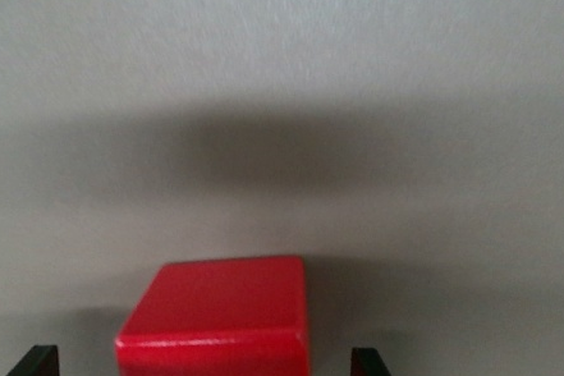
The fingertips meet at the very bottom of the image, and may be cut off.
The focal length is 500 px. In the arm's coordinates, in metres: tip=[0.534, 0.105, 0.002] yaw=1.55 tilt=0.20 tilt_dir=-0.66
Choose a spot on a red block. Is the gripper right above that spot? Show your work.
Red block: pixel (216, 370)
Where the gripper would land: (206, 359)
Error right in the picture ≈ 0.010 m
Error up in the picture ≈ 0.025 m (measured parallel to the ground, though from here the point appears below the landing spot)
Picture right, in the arm's axes = (cos(yaw), sin(yaw)) = (cos(1.55), sin(1.55)) = (0.021, 1.000)
Picture up, in the arm's axes = (-sin(yaw), cos(yaw)) = (-1.000, 0.021)
Move = error right × picture right + error up × picture up = 0.010 × (0.021, 1.000) + 0.025 × (-1.000, 0.021) = (-0.025, 0.011) m
Target = tip + move = (0.534, 0.105) + (-0.025, 0.011) = (0.509, 0.116) m
Length of the move = √((-0.025)² + 0.011²) = 0.027 m
Lined up (within 0.02 m)? 0.027 ≥ 0.02, so no
